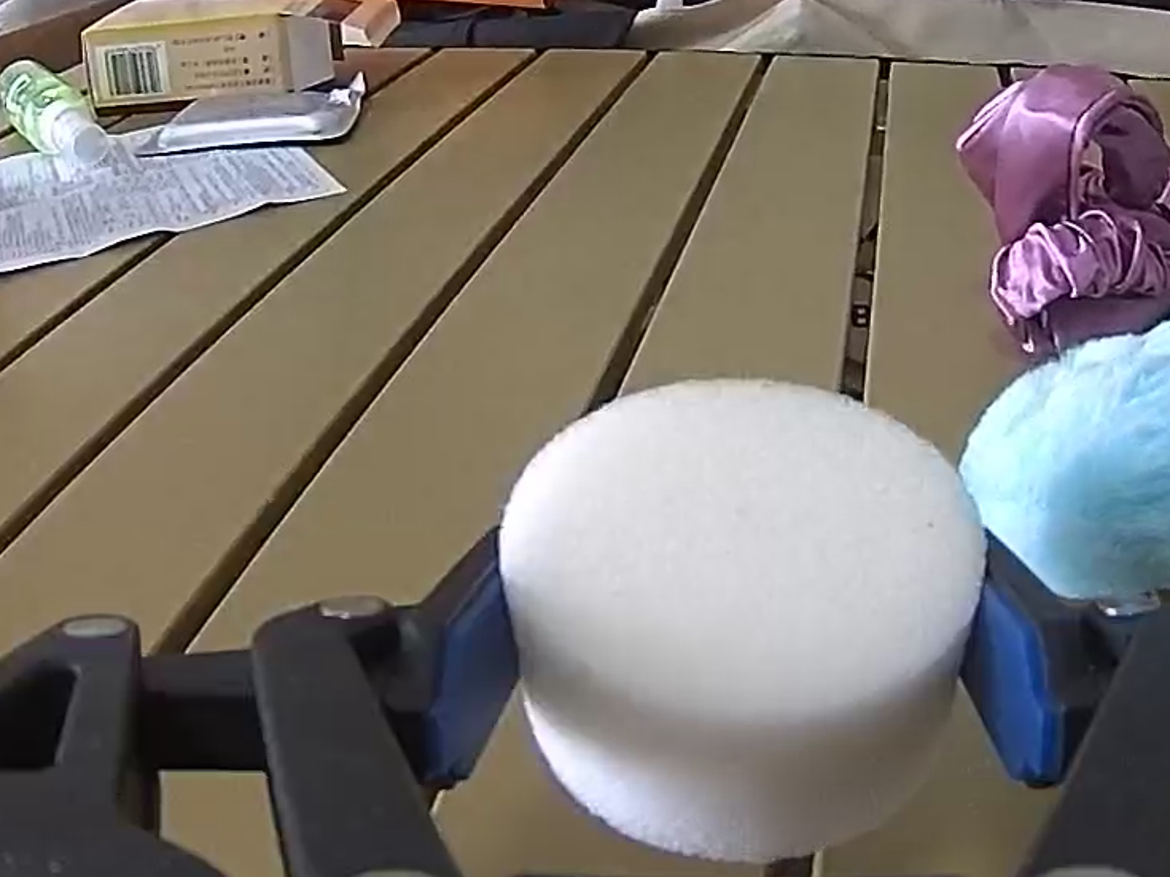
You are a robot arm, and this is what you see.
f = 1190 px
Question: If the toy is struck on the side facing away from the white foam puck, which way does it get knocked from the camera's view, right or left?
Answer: Left.

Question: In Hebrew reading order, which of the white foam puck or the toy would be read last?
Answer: The white foam puck.

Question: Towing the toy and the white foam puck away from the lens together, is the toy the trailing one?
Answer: No.

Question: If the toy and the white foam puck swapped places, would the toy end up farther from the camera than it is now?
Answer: No.

